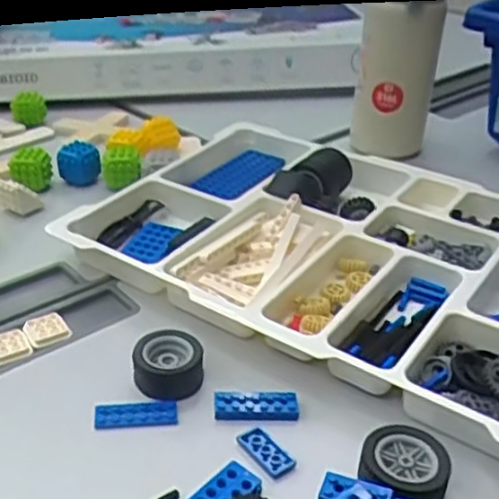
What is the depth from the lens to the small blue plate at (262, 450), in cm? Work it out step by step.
Opposite edges: (245, 432), (287, 474)
Physical span across the line of sight ≈ 3.2 cm
Span in pixels = √((287 − 245)² + (474 − 432)²) = 59 px
Focal length ≈ 700 px
Distance from the camera = focal length × physical span ÷ span in pixels = 700 × 3.2 ÷ 59 = 38.0 cm
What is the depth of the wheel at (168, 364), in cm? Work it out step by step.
Opposite edges: (132, 361), (203, 361)
Physical span across the line of sight ≈ 4.4 cm
Span in pixels = 203 − 132 = 71 px
Distance from the camera = focal length × physical span ÷ span in pixels = 700 × 4.4 ÷ 71 = 43.4 cm
